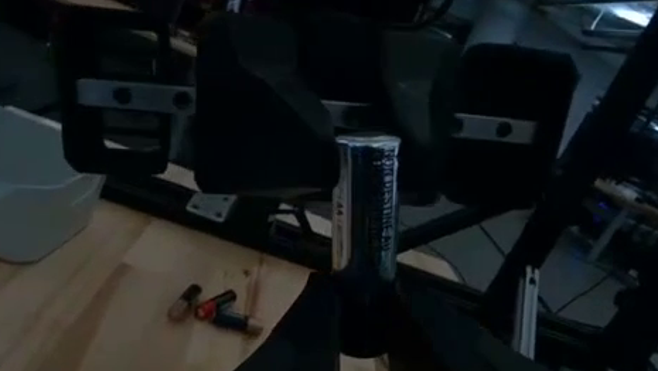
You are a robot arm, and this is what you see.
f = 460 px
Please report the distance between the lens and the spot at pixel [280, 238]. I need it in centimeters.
60.2
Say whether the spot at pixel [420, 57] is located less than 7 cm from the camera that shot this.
No.
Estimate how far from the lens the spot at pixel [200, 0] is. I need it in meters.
3.317
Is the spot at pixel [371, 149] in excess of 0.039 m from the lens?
Yes.
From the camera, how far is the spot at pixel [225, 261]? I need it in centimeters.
53.3
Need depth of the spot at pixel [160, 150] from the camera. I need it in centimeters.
18.0
